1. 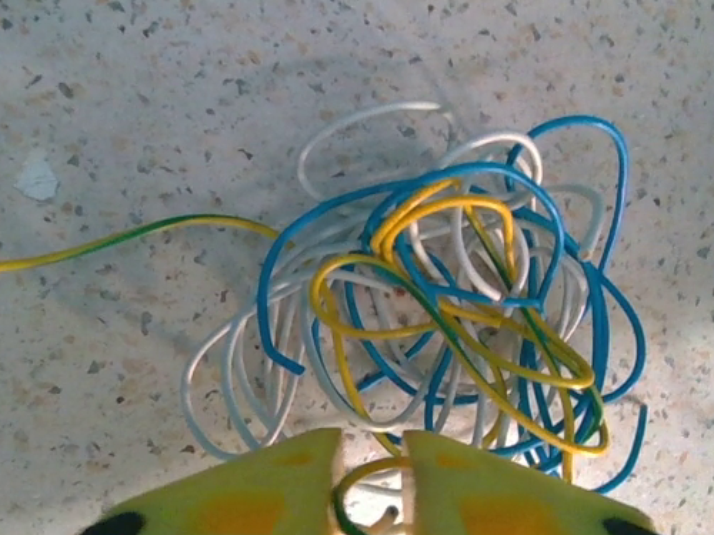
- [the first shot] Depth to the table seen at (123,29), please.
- 0.118 metres
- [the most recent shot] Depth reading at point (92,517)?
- 0.118 metres
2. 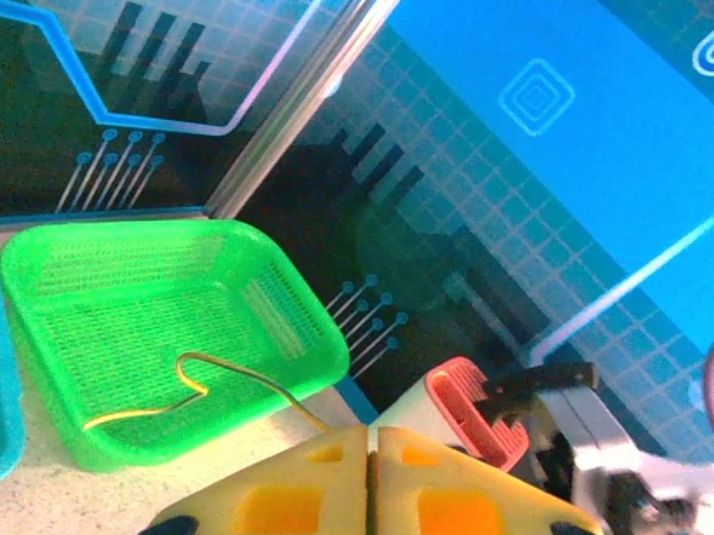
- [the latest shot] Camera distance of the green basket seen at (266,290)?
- 0.795 metres
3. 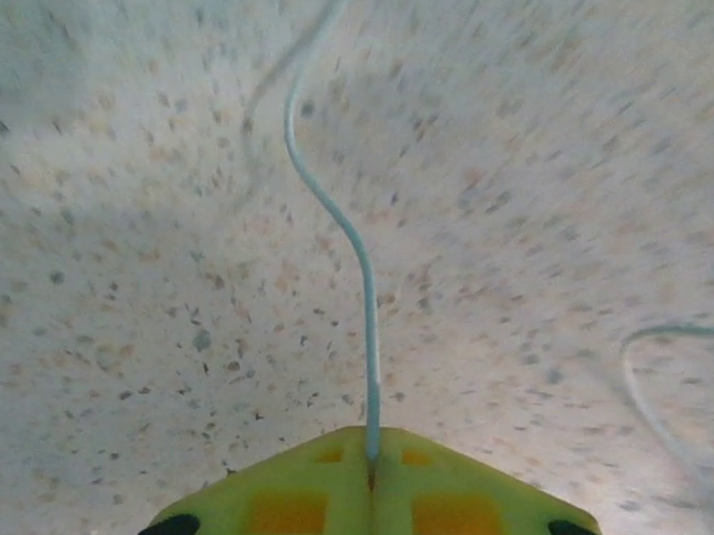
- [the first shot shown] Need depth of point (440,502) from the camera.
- 0.068 metres
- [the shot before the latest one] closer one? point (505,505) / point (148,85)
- point (505,505)
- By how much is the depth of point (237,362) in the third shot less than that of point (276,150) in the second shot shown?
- 0.745 metres
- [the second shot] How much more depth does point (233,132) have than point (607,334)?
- 0.146 metres
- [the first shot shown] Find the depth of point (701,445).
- 0.155 metres
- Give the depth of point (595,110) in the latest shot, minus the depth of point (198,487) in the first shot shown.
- 0.068 metres
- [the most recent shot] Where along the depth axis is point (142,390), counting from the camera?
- 0.134 metres
